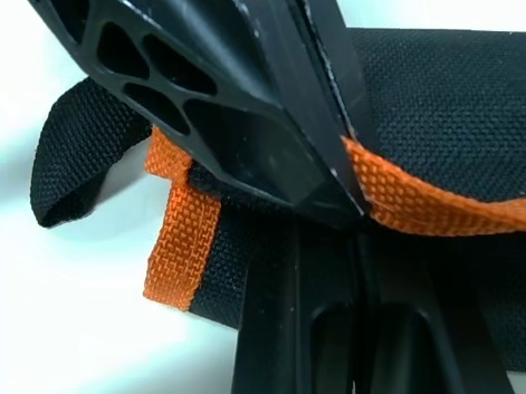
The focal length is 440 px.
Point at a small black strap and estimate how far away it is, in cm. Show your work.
Position in the image: (75, 157)
Endpoints: (41, 132), (103, 180)
Size in the image = √((103 - 41)² + (180 - 132)²) = 78 px
Actual size ≈ 1.7 cm
Distance from the camera = focal length · actual size / size in the image = 440 · 1.7 / 78 = 9.6 cm
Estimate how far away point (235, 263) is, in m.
0.088
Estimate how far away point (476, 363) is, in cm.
5.4
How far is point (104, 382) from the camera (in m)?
0.082
